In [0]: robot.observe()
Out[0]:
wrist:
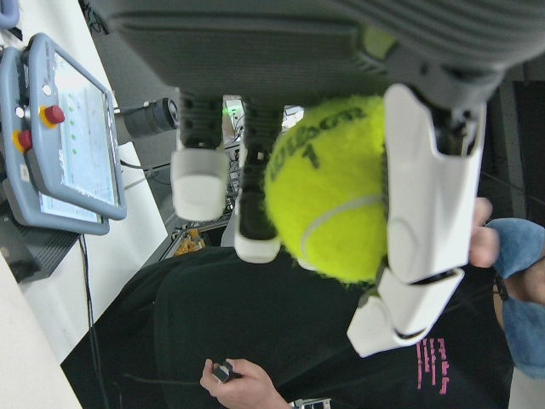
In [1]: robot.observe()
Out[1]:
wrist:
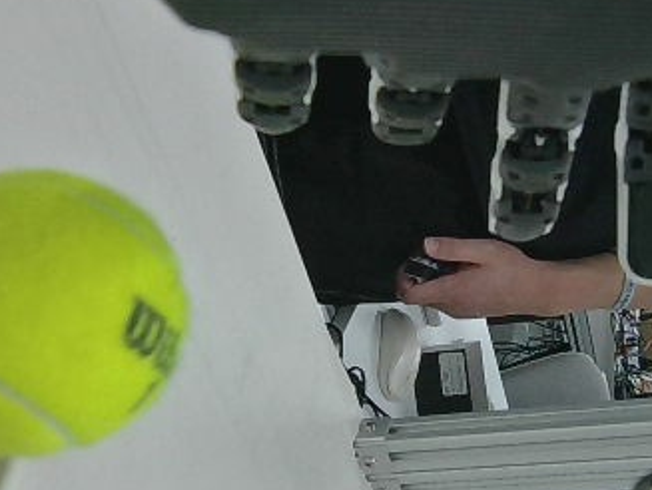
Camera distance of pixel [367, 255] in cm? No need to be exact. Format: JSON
{"answer_cm": 97}
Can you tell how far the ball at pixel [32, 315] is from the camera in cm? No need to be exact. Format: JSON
{"answer_cm": 21}
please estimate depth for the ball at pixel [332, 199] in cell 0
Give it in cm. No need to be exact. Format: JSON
{"answer_cm": 12}
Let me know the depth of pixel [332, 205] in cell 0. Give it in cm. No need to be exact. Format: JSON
{"answer_cm": 12}
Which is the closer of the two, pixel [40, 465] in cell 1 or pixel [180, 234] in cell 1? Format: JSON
{"answer": "pixel [40, 465] in cell 1"}
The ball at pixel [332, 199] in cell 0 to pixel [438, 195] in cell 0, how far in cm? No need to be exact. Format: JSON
{"answer_cm": 4}
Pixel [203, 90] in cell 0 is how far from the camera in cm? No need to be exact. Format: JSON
{"answer_cm": 12}
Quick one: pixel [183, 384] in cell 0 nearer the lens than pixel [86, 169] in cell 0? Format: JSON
{"answer": false}
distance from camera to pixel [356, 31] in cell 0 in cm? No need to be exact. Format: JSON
{"answer_cm": 8}
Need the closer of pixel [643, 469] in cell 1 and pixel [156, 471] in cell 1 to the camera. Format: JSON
{"answer": "pixel [156, 471] in cell 1"}
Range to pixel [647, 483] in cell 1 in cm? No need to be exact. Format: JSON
{"answer_cm": 14}
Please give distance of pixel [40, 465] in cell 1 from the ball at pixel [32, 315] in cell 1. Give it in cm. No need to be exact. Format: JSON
{"answer_cm": 20}
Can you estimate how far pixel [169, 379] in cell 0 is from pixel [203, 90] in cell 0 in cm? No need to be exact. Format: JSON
{"answer_cm": 81}
